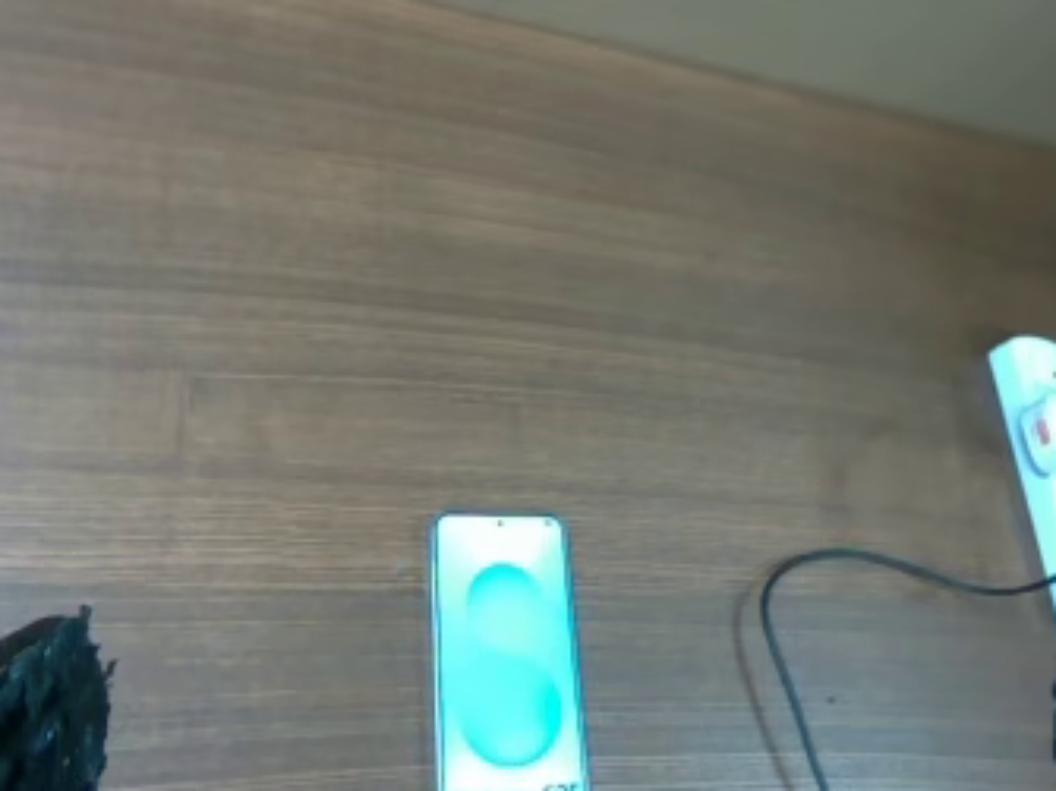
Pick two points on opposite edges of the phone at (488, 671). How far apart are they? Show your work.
Actual size ≈ 6.9 cm
Opposite edges: (437, 673), (579, 668)
Size in pixels = √((579 − 437)² + (673 − 668)²) = 142 px
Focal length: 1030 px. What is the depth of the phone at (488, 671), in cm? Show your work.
Distance = focal length × actual size ÷ size in pixels = 1030 × 6.9 ÷ 142 = 50.0 cm
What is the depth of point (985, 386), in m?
0.721
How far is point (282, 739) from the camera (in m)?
0.443
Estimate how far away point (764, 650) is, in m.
0.555
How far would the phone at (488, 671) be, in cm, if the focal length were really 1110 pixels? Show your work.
Distance = focal length × actual size ÷ size in pixels = 1110 × 6.9 ÷ 142 = 53.9 cm
